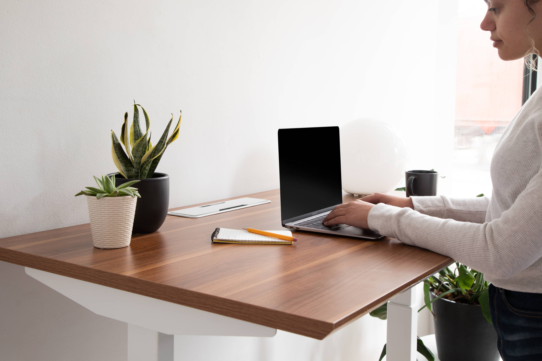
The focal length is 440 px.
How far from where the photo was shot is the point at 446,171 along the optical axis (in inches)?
108

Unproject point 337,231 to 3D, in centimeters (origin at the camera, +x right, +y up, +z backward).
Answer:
(14, -11, -94)

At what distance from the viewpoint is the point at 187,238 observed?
2.92ft

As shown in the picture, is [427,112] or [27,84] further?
[427,112]

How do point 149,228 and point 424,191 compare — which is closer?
point 149,228

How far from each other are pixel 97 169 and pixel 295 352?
106 centimetres

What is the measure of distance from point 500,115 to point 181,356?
2.59m

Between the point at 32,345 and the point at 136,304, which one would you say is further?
the point at 32,345

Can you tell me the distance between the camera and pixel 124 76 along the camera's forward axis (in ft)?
3.59

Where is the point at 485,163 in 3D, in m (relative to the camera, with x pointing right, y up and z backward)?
(1.43, 0.11, -2.92)

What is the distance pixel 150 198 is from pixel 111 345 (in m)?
0.46

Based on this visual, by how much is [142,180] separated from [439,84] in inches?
89.0

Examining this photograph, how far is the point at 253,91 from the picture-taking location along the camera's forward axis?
1.50 metres

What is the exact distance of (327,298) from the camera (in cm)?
57

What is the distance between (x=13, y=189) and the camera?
2.96 feet

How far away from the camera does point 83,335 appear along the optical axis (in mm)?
1037

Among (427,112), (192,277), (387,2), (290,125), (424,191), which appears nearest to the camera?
(192,277)

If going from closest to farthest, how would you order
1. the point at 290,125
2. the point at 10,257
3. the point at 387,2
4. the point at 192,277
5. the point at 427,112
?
the point at 192,277 < the point at 10,257 < the point at 290,125 < the point at 387,2 < the point at 427,112

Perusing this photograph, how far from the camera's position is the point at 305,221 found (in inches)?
40.2

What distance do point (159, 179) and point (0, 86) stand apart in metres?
0.36

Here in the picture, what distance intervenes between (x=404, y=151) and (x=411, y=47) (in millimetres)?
1110

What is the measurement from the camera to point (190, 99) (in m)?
1.27

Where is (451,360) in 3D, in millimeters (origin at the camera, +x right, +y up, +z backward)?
(748, -745, -1817)
